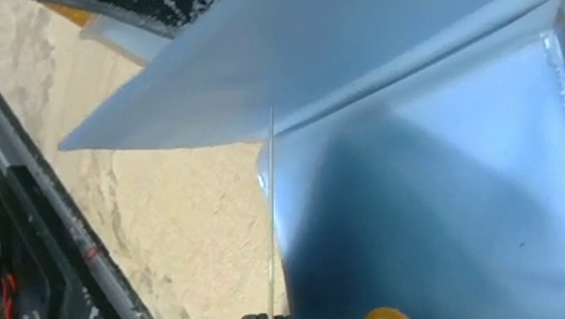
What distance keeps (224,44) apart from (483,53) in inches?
1.91

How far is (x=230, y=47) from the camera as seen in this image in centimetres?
12.4

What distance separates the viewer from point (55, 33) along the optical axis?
1.184 ft

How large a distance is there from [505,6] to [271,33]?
42mm

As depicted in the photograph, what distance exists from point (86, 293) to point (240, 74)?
231 mm

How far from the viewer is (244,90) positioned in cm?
14.3

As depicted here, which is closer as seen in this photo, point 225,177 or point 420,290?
point 420,290

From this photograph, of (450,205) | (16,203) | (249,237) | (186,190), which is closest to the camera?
(450,205)

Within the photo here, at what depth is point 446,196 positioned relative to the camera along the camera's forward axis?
13.0 cm

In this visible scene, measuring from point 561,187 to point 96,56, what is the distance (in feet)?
0.823

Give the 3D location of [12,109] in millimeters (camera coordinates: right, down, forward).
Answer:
(-183, -33, 437)

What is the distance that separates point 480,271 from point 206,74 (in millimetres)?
68

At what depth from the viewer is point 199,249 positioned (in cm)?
24.0

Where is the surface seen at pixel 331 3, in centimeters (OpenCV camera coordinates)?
(0.9, -2.7, 11.4)

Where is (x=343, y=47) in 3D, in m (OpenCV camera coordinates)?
(0.012, -0.022, 0.128)

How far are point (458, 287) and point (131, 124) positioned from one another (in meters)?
0.080

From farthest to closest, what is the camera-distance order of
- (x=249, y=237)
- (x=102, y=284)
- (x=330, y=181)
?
(x=102, y=284) > (x=249, y=237) > (x=330, y=181)

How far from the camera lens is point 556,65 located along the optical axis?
11.3 centimetres

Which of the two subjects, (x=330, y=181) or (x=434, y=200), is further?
(x=330, y=181)

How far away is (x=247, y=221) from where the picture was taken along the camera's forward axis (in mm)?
213

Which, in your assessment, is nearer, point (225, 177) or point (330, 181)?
point (330, 181)

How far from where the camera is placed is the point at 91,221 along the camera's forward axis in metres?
0.328

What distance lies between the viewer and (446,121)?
0.129 m
